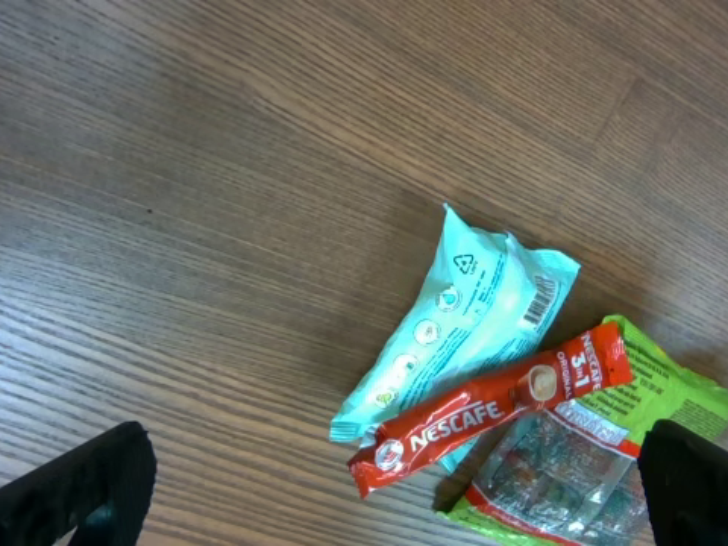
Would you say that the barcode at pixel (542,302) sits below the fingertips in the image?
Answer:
no
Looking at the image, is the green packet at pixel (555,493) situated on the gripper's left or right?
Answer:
right
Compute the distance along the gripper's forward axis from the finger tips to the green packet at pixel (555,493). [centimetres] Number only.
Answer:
13.1
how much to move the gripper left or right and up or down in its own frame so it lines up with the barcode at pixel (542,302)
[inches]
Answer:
2.8 right, 1.8 down
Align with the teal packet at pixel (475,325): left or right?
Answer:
right
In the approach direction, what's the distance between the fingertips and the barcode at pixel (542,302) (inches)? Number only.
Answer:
5.4
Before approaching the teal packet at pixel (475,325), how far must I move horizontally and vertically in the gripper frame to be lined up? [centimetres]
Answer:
3.6 right, 5.0 down
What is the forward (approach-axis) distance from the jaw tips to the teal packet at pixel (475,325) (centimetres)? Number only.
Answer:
12.5
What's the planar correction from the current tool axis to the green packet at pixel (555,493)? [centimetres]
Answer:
9.2 right, 17.0 down
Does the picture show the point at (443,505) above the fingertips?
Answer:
no
